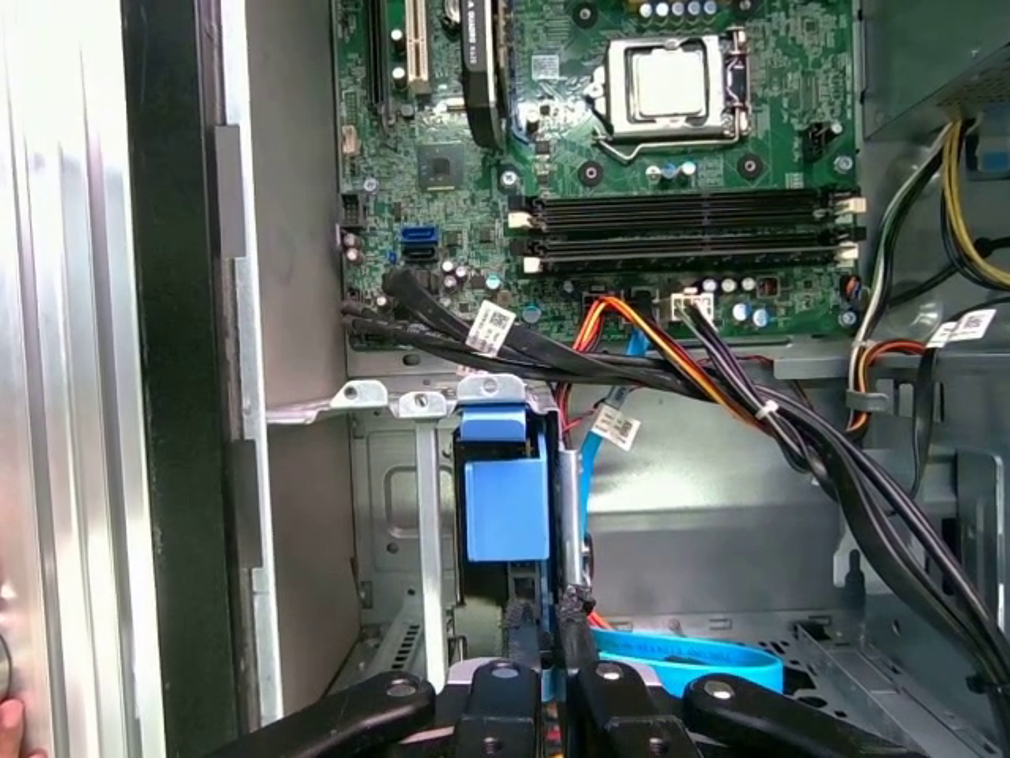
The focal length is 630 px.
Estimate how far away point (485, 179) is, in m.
0.30
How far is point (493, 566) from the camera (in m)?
0.16
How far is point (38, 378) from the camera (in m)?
0.33
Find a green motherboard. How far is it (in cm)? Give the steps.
Position in the image: (415, 169)
Opposite edges: (340, 170), (854, 170)
Apparent span = 854 - 340 = 514 px
Real span: about 24.4 cm
Distance from the camera = focal length * real span / apparent span = 630 * 24.4 / 514 = 29.9 cm
